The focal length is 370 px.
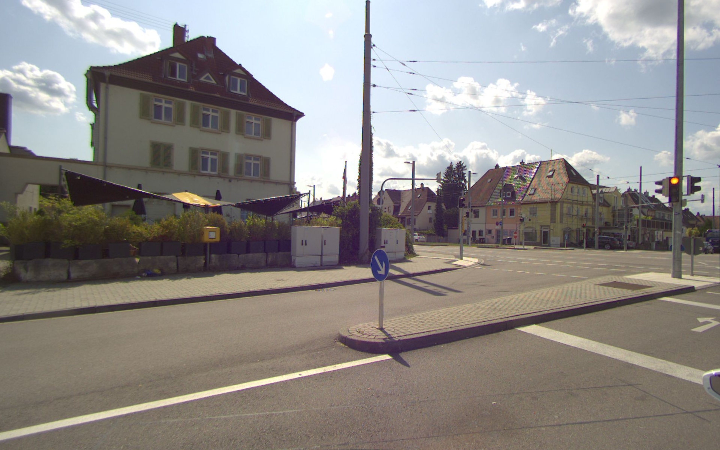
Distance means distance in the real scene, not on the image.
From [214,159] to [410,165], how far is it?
2089 centimetres

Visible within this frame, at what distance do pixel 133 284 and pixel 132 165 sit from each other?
60.4 feet

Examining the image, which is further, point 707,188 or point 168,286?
point 707,188

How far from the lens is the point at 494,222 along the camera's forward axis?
175 ft

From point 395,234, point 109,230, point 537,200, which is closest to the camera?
point 109,230

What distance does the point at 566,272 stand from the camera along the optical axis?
12.4m

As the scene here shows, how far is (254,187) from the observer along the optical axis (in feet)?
93.0

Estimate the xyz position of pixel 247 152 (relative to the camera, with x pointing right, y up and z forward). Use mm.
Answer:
(-8773, 5503, 28157)

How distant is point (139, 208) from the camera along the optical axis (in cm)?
2169

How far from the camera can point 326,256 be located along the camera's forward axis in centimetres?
1471

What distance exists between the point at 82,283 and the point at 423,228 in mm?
61344

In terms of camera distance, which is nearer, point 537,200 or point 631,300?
point 631,300

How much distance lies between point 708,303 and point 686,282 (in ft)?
8.12

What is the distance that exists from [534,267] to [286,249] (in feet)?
31.1

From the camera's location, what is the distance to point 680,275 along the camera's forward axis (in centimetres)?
1136

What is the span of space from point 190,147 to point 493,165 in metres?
53.8

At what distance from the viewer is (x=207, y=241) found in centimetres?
1230

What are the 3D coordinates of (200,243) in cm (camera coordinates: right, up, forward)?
(-608, -57, 1383)

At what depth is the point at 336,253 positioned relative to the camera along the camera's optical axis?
15575 millimetres

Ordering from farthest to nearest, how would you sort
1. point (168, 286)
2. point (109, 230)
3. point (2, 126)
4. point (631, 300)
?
point (2, 126) → point (109, 230) → point (168, 286) → point (631, 300)

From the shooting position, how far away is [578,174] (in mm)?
55198

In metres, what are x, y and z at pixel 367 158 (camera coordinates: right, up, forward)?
(0.25, 3.35, 18.59)

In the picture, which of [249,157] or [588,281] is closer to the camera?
[588,281]
